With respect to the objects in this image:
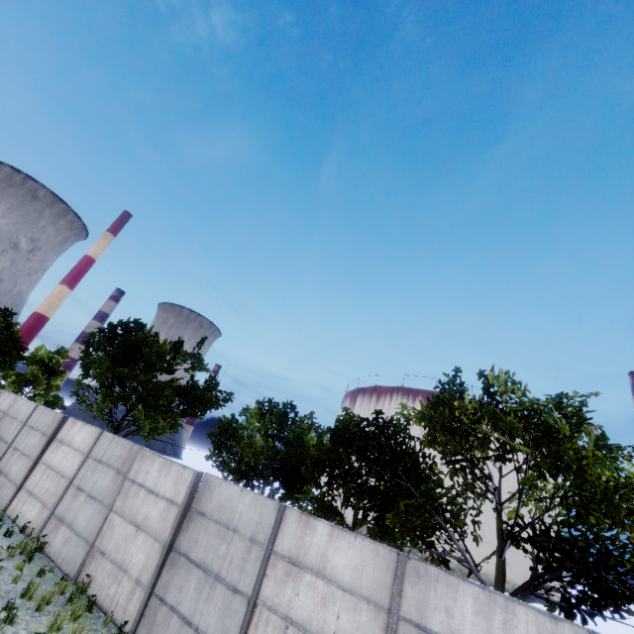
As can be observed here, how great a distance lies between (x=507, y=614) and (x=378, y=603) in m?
2.15

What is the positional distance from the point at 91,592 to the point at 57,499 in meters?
4.01

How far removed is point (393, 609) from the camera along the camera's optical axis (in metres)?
5.75

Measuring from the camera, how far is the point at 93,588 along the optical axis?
859cm

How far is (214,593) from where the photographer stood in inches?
285

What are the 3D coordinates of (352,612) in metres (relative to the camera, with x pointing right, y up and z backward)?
(0.67, -5.61, -6.01)

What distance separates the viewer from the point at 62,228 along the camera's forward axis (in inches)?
3049

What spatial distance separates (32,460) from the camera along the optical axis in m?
12.9

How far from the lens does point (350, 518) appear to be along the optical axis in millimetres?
64312

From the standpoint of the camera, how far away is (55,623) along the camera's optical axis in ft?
22.7

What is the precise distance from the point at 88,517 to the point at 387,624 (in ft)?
31.6

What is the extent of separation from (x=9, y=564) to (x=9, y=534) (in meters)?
2.08

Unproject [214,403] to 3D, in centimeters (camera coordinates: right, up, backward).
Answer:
(-556, -470, -1719)

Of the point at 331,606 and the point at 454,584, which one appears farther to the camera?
the point at 331,606

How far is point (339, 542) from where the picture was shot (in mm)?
6750

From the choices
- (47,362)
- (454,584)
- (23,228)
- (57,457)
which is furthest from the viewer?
(23,228)

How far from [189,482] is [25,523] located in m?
7.27

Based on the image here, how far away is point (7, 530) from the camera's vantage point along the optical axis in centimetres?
1029

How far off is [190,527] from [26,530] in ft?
23.7

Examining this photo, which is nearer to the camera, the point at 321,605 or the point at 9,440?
the point at 321,605

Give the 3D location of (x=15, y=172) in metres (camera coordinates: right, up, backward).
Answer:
(-66.61, 31.83, -70.00)

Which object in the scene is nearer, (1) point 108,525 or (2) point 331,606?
(2) point 331,606

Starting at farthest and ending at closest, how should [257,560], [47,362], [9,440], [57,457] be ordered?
[47,362], [9,440], [57,457], [257,560]
